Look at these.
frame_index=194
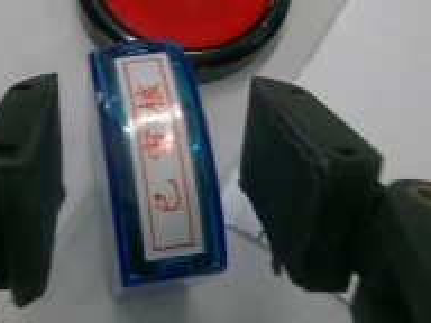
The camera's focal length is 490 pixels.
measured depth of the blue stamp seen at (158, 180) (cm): 10
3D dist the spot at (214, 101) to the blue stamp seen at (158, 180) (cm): 7
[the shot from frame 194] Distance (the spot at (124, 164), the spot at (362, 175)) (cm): 4
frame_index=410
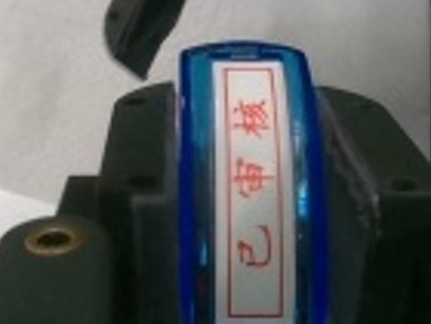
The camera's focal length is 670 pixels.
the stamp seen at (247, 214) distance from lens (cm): 10
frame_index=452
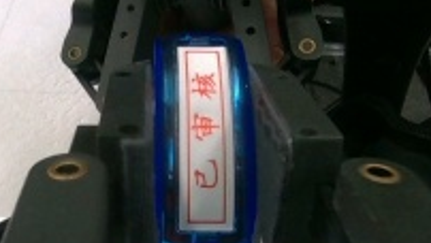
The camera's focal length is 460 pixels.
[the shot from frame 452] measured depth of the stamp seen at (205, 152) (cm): 11
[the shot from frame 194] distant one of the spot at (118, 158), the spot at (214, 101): spot at (214, 101)
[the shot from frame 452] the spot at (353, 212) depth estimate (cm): 8
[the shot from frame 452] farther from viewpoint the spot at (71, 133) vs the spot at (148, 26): spot at (71, 133)
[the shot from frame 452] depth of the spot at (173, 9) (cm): 18
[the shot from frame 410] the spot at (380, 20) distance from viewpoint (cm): 35
